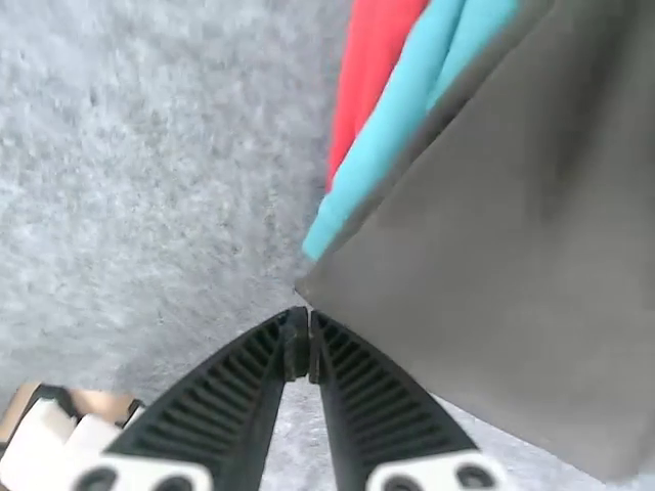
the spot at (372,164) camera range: 0.165 meters.
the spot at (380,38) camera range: 0.153 meters.
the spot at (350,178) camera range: 0.169 meters.
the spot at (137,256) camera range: 0.216 meters.
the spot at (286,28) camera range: 0.170 meters.
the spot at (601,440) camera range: 0.177 meters.
